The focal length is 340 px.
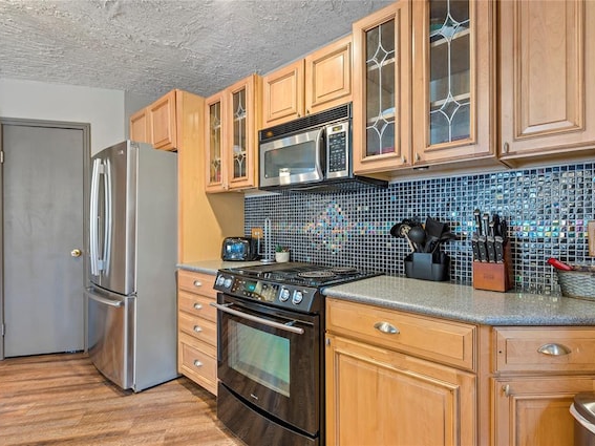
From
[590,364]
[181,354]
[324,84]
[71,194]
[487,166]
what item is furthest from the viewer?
[71,194]

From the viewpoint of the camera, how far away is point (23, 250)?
3063 mm

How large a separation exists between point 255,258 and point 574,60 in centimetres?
220

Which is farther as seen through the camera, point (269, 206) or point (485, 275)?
point (269, 206)

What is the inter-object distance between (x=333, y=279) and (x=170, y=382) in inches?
66.4

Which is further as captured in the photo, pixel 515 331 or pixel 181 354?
pixel 181 354

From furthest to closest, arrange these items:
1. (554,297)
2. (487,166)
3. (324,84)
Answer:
(324,84)
(487,166)
(554,297)

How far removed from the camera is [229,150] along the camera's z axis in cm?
255

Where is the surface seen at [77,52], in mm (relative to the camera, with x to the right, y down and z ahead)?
(-1666, -1283, 2548)

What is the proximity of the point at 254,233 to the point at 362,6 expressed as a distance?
1.80 meters

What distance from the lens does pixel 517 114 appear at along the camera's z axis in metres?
1.36

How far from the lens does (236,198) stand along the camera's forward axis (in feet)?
9.77

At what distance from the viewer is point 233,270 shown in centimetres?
208

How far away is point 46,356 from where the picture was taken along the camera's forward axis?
3.09 meters

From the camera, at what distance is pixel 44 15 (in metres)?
2.06

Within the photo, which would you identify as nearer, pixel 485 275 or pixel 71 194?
pixel 485 275

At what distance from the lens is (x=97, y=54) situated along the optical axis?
256 cm

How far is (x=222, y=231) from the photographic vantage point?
2.89m

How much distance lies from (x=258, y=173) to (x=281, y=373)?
1297 mm

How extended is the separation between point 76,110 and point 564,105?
3.66m

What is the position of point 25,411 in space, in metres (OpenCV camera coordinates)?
(-1.74, 1.21, 2.15)

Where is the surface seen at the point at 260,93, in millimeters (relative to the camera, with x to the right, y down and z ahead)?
(-257, -893, 2362)

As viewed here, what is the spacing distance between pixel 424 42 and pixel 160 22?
1639 mm
